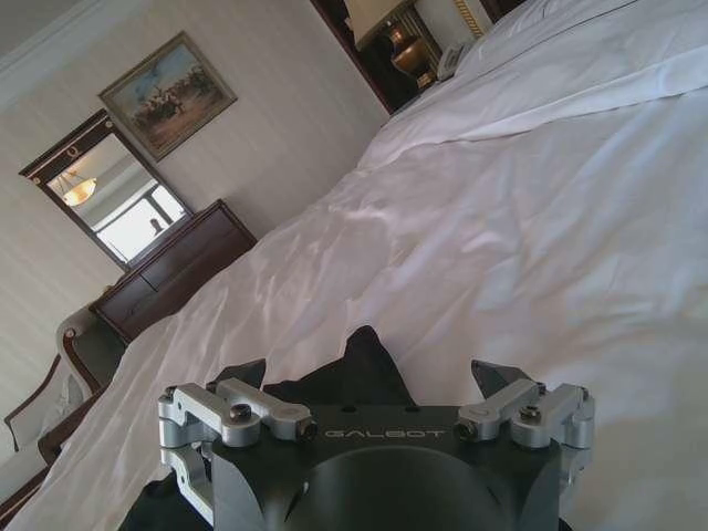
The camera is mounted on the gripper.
Work out how far pixel (191, 175) is from the camera's viewpoint. In feet, please.
11.2 feet.
Which is closer to the camera if you compare pixel (486, 157) and pixel (283, 186)?
Pixel (486, 157).
Find the distance between pixel (187, 65) and pixel (283, 186). In feet, please.
3.8 feet.
Pixel (470, 91) vs pixel (673, 461): how much deeper into the scene is the first (feet)?
2.3 feet.
What's the distance between pixel (673, 461) and pixel (486, 157) (feet)?
1.8 feet.
